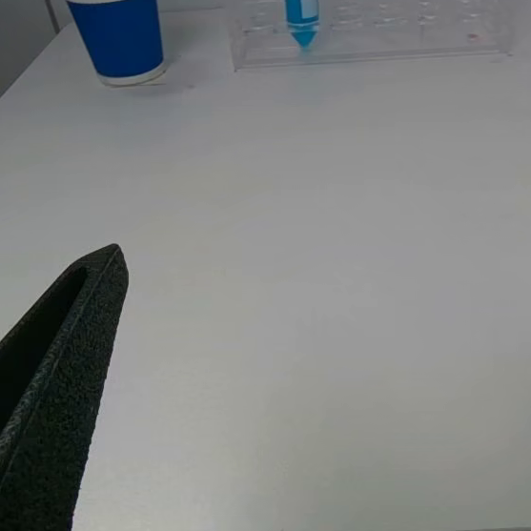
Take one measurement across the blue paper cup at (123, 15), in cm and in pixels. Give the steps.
True size ~ 6.5 cm
Edge pixels: (76, 23), (157, 10)
Size in the image = sqrt((157 - 76)**2 + (23 - 10)**2) = 82 px
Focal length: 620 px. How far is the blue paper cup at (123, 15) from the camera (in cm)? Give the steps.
Depth = focal length * true size / size in the image = 620 * 6.5 / 82 = 49.1 cm
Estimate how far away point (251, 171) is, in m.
0.403
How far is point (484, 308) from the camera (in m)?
0.296
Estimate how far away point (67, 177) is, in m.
0.414
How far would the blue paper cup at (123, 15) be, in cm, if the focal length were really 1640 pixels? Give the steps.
Depth = focal length * true size / size in the image = 1640 * 6.5 / 82 = 130.0 cm
